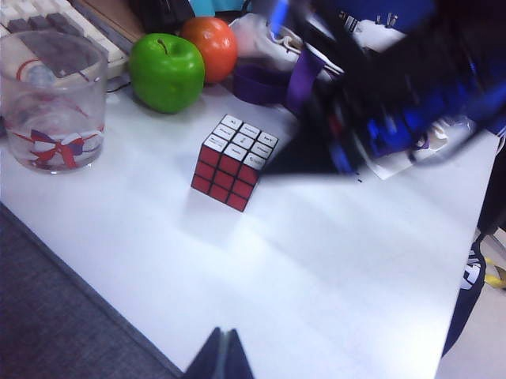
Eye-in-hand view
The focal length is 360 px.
Lining the jaws up with the apple @ [166, 63] requires a translation of 8.5 centimetres left and 1.7 centimetres up.
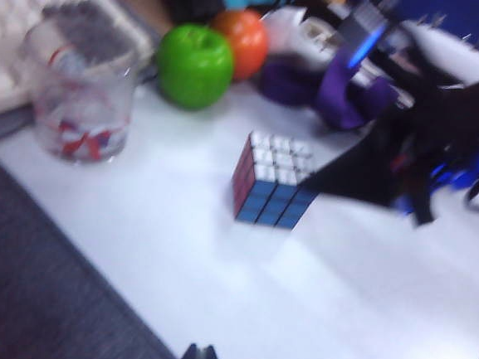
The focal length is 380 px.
Lining the jaws up with the apple @ [194, 54] requires a translation of 3.4 centimetres left and 2.7 centimetres up.
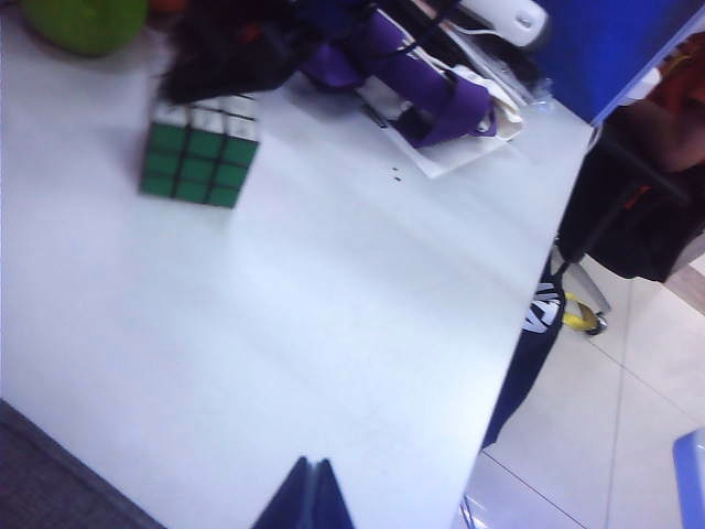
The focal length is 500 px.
Lining the jaws up with the apple @ [94, 28] requires a translation of 16.1 centimetres left and 5.7 centimetres up.
